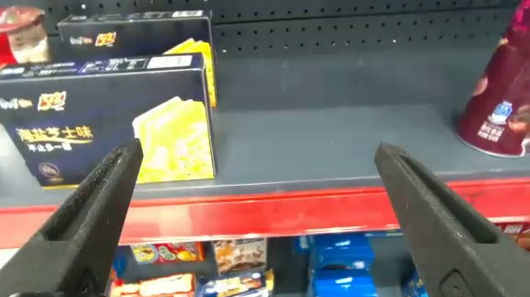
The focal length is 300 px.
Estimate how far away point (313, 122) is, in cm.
35.0
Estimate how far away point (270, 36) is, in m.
0.472
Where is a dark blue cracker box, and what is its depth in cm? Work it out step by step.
Pixel: (74, 107)
Edges: (6, 128), (208, 115)
Span in pixels = sqrt((208 - 6)^2 + (128 - 115)^2) = 202 px
Real span: about 16.2 cm
Depth = focal length * real span / span in pixels = 300 * 16.2 / 202 = 24.1 cm
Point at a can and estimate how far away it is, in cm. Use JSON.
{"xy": [0, 34], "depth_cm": 32.2}
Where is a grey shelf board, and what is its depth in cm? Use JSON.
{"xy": [307, 113], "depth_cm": 36.5}
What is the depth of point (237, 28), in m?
0.461
